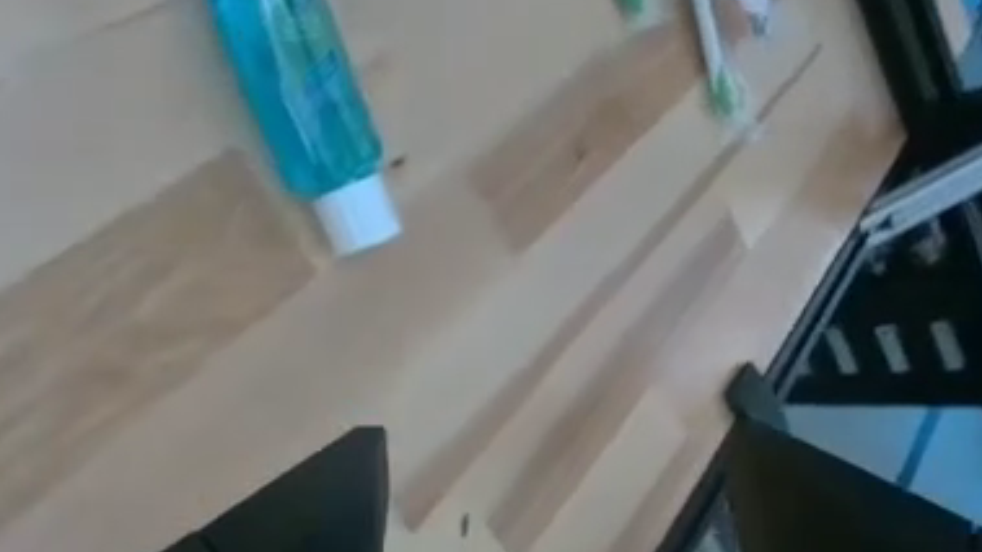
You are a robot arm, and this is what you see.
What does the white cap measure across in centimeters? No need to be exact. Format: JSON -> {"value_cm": 2}
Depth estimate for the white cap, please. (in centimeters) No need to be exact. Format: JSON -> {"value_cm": 25}
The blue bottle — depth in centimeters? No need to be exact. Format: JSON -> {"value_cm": 24}
